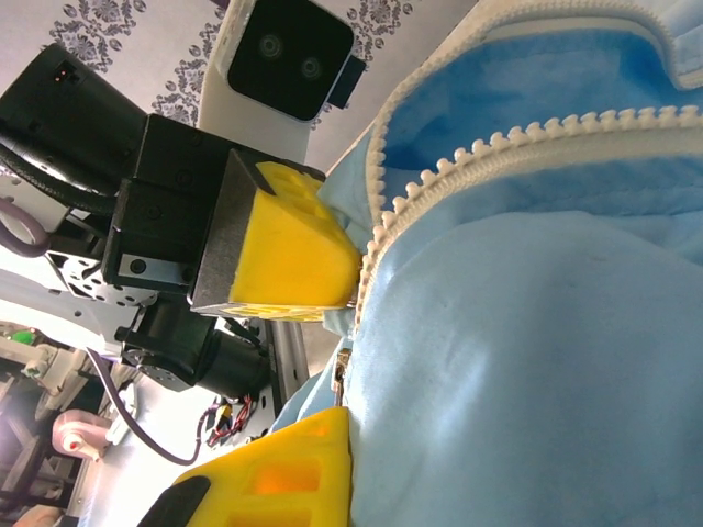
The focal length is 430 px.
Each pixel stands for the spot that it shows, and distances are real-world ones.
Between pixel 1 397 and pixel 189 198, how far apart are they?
3.351 meters

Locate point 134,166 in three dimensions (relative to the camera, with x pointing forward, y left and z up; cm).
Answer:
(15.9, 8.0, 3.8)

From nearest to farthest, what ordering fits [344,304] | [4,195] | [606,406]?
1. [606,406]
2. [344,304]
3. [4,195]

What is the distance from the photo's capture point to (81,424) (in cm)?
71.6

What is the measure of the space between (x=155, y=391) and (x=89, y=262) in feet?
1.707

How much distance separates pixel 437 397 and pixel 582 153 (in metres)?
0.049

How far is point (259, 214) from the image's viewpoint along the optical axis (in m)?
0.123

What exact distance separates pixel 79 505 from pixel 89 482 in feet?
0.115

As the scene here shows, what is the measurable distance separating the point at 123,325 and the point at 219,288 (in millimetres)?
303

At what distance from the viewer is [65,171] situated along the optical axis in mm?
209

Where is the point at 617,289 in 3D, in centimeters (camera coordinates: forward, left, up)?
(6.4, -4.0, -0.3)

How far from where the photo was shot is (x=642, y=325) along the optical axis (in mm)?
61

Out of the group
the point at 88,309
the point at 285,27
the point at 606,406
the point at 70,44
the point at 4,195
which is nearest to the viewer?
the point at 606,406

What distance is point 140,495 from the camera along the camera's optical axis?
555 millimetres

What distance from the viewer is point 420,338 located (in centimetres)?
7.3

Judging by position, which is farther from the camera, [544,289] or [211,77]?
[211,77]

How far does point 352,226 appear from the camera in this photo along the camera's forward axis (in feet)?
0.419

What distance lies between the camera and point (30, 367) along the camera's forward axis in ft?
3.765

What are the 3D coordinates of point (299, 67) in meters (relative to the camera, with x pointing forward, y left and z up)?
(0.169, 0.021, 0.079)

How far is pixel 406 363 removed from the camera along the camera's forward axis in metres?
0.074

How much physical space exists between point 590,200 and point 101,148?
216mm

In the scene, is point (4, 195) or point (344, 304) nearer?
point (344, 304)

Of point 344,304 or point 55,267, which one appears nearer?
point 344,304
